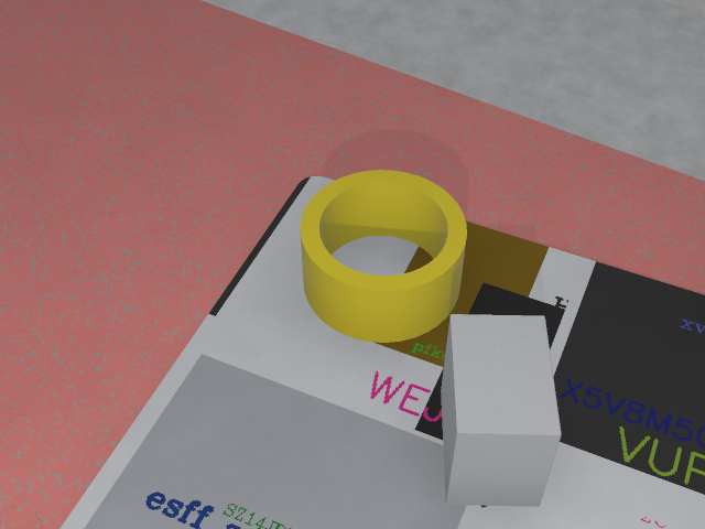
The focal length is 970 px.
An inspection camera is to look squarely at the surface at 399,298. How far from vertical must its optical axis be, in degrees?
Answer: 90
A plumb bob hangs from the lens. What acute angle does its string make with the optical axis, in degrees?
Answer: 41
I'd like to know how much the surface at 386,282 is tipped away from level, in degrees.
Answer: 0
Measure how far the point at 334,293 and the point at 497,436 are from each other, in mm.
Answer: 143
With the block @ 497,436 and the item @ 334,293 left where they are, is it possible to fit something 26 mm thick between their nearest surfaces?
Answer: yes
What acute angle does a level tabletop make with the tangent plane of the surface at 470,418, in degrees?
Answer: 0
